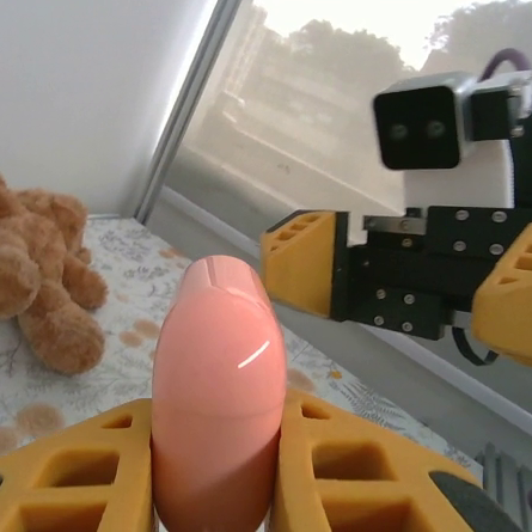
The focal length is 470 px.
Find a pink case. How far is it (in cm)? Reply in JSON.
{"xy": [220, 379], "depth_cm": 6.8}
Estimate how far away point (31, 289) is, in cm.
40.2
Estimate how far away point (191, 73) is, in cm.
88.6
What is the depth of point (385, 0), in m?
0.760
